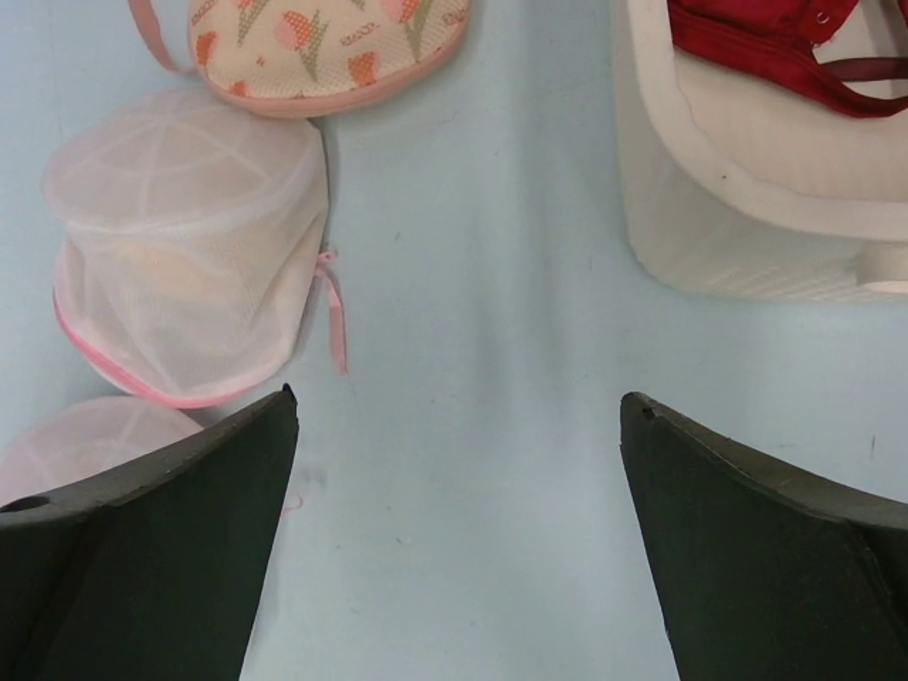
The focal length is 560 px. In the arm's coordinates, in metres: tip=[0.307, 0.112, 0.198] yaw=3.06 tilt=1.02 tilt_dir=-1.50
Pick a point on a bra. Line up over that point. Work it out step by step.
Bra: at (768, 44)
Where the gripper would land: (534, 407)
Error right in the image: about 0.130 m
Error up in the image: about 0.187 m
Image right, in the arm's axes = (cos(yaw), sin(yaw)) = (cos(3.06), sin(3.06)) = (-0.997, 0.082)
Image up, in the arm's axes = (-sin(yaw), cos(yaw)) = (-0.082, -0.997)
Move = error right * image right + error up * image up = 0.130 * (-0.997, 0.082) + 0.187 * (-0.082, -0.997) = (-0.145, -0.176) m
Goal = tip + move = (0.307, 0.112) + (-0.145, -0.176) = (0.162, -0.064) m
Distance to move = sqrt((-0.145)^2 + (-0.176)^2) = 0.228 m
Lined up before the move (within 0.02 m)? 0.228 >= 0.02, so no
